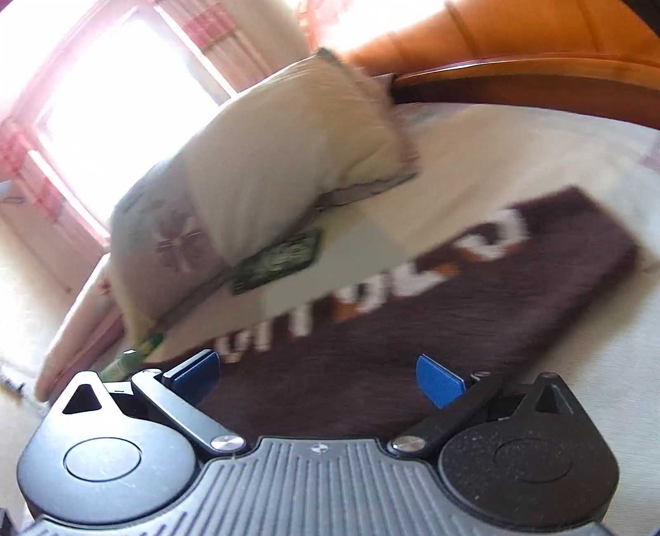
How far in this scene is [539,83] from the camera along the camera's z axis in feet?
1.008

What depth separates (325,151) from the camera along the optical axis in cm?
51.0

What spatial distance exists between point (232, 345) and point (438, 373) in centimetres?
30.0

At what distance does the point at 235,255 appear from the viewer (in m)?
0.574

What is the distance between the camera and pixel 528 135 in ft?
0.988

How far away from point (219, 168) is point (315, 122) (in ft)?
0.650

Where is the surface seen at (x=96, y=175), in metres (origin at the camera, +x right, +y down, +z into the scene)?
(-2.035, -1.000, 2.170)

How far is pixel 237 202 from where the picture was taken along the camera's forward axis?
541 millimetres

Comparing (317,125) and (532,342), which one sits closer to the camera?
(532,342)

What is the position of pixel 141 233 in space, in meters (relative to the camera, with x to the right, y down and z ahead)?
(-0.373, -0.107, 0.568)

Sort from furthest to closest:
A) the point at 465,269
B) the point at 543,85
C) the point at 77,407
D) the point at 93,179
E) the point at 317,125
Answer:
the point at 93,179, the point at 317,125, the point at 543,85, the point at 465,269, the point at 77,407

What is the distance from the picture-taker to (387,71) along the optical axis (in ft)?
2.259

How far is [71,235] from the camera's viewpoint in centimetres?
236.5

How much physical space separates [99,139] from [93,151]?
0.428 ft

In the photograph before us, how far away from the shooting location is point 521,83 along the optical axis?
34.3 cm

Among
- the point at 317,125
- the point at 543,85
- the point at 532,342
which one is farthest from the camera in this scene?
the point at 317,125

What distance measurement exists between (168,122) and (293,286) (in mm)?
2482

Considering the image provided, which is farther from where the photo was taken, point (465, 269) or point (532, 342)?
point (465, 269)

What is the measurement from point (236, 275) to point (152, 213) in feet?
0.772

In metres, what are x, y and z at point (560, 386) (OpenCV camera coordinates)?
(0.079, 0.033, 0.074)

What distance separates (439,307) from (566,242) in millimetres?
113

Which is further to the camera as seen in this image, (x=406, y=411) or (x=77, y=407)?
(x=406, y=411)

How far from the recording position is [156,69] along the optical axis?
5.906ft
